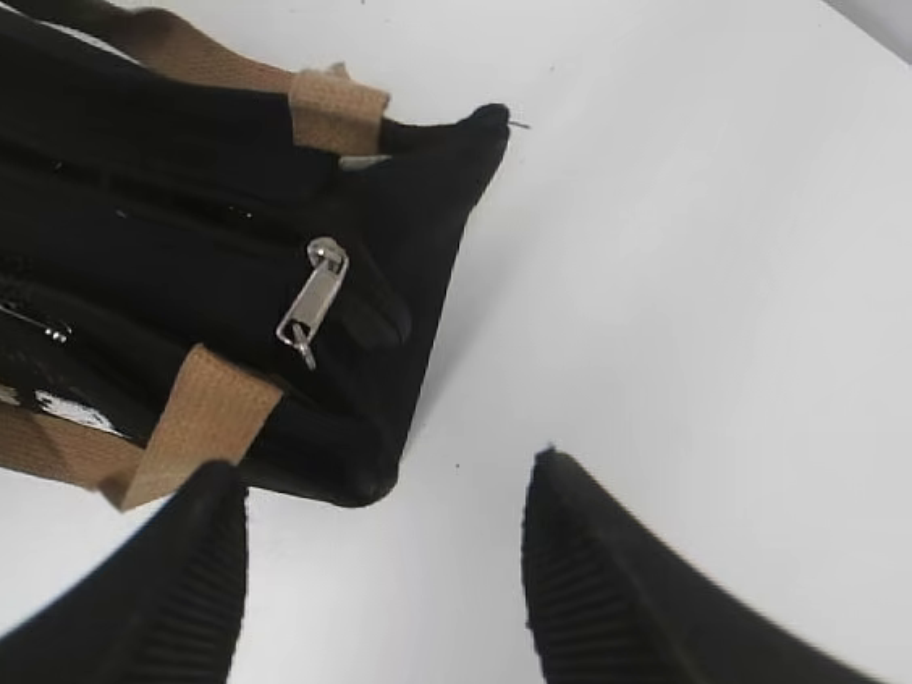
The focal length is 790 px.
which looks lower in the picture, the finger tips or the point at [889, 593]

The point at [889, 593]

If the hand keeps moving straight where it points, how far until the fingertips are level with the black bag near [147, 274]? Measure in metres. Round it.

About 0.09m

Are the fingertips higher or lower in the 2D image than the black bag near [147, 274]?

Lower

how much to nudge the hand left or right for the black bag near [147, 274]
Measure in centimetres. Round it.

6cm left

